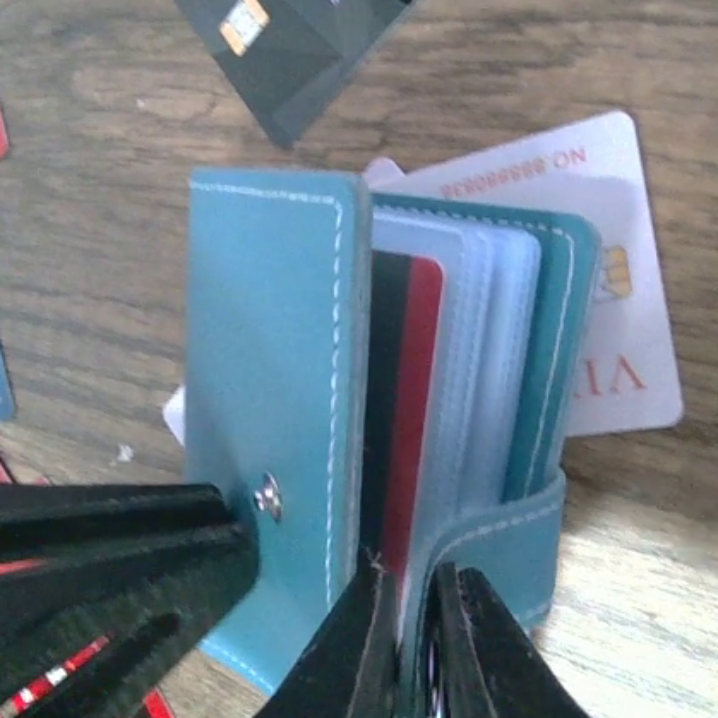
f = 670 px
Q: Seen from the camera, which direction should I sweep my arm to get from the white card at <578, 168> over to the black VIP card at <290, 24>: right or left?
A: Left
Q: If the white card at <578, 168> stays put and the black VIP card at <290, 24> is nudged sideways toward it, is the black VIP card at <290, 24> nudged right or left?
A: Right
